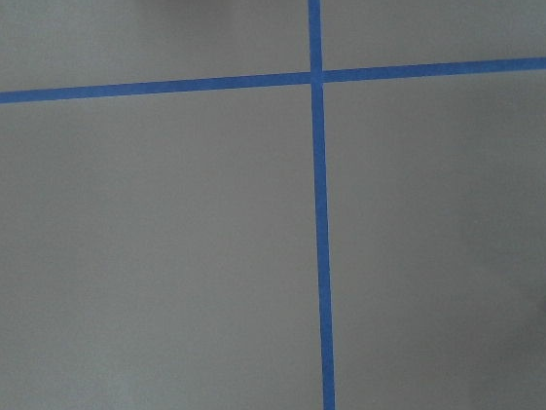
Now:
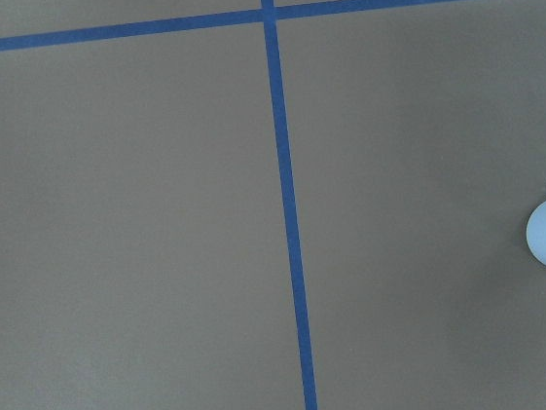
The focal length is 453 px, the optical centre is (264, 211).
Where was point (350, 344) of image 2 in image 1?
[374, 396]
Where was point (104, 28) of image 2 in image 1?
[166, 83]
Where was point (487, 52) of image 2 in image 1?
[528, 123]
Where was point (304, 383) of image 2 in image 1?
out of view
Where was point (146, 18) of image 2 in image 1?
[204, 76]
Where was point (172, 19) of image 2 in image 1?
[227, 78]
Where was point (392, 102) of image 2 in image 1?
[430, 166]
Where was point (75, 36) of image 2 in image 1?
[140, 89]
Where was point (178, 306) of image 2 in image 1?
[212, 342]
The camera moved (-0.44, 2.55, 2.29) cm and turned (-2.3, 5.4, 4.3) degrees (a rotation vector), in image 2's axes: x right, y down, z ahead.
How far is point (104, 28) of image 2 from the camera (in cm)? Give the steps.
Match in image 1: (166, 83)
Lens distortion: small
Corrected for the turn = (166, 83) rotated by (2.3, -5.4, -4.3) degrees = (108, 69)
Parallax in y = 69 - 28 = 41 px
Pixels from centre = 69 - 211 = -142 px
Depth = (focal length * move down - pixels from centre * move ahead) / parallax = (453 * 2.55 - (-142) * 2.29) / 41 = (1155.15 - (-325.18)) / 41 = 1480.33 / 41 = 36.1 cm
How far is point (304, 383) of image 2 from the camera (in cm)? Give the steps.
Match in image 1: out of view, so can't triangulate
Estimated depth ≈ 37.6 cm
